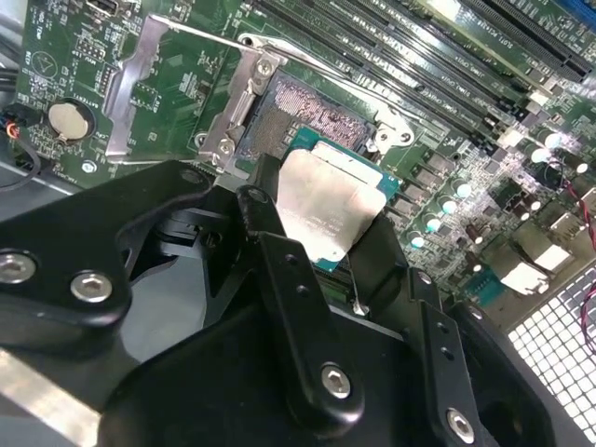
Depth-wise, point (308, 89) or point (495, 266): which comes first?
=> point (308, 89)
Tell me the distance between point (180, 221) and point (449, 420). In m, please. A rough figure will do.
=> 0.08
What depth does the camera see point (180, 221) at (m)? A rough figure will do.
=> 0.10
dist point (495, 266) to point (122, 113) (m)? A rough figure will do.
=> 0.22
